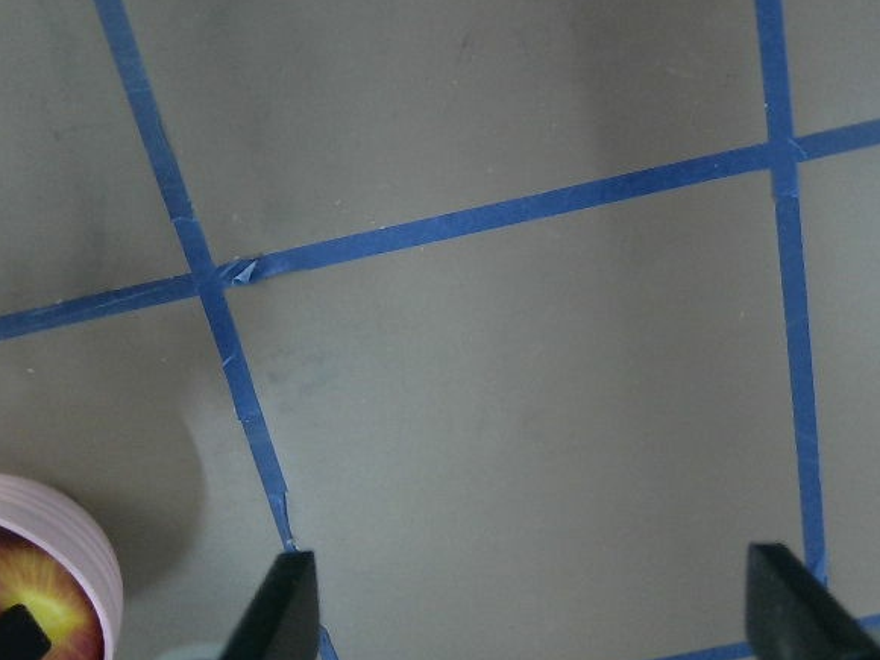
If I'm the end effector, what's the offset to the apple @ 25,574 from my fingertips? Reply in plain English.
The three-part move needed to put the fingertips on the apple @ 25,574 is 18.5 cm to the left, 5.4 cm down and 10.0 cm forward.
